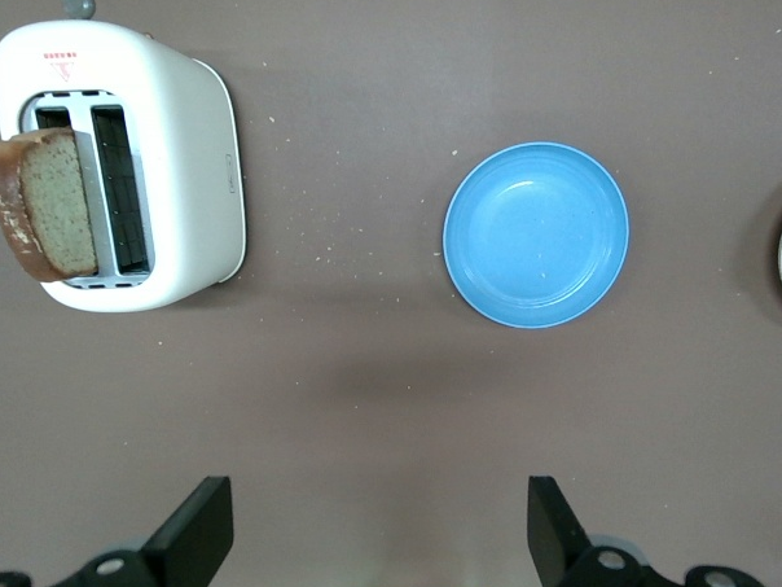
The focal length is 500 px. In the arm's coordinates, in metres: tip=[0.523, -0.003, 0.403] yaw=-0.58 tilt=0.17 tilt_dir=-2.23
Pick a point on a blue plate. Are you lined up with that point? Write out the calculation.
Blue plate: pixel (536, 219)
Where the gripper would land: (408, 259)
Gap right in the picture ≈ 0.140 m
Gap up in the picture ≈ 0.043 m
Picture right, in the arm's axes = (cos(yaw), sin(yaw)) = (cos(-0.58), sin(-0.58)) = (0.836, -0.548)
Picture up, in the arm's axes = (-sin(yaw), cos(yaw)) = (0.548, 0.836)
Move = gap right × picture right + gap up × picture up = 0.140 × (0.836, -0.548) + 0.043 × (0.548, 0.836) = (0.141, -0.041) m
Target = tip + move = (0.523, -0.003) + (0.141, -0.041) = (0.664, -0.044) m
Distance to move = √(0.141² + (-0.041)²) = 0.147 m
Lined up (within 0.02 m)? 0.147 ≥ 0.02, so no
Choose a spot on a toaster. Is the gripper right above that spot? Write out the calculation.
Toaster: pixel (148, 110)
Where the gripper would land: (408, 259)
Gap right in the picture ≈ -0.190 m
Gap up in the picture ≈ 0.146 m
Picture right, in the arm's axes = (cos(yaw), sin(yaw)) = (cos(-0.58), sin(-0.58)) = (0.836, -0.548)
Picture up, in the arm's axes = (-sin(yaw), cos(yaw)) = (0.548, 0.836)
Move = gap right × picture right + gap up × picture up = -0.190 × (0.836, -0.548) + 0.146 × (0.548, 0.836) = (-0.079, 0.226) m
Target = tip + move = (0.523, -0.003) + (-0.079, 0.226) = (0.444, 0.223) m
Distance to move = √((-0.079)² + 0.226²) = 0.239 m
Lined up (within 0.02 m)? 0.239 ≥ 0.02, so no
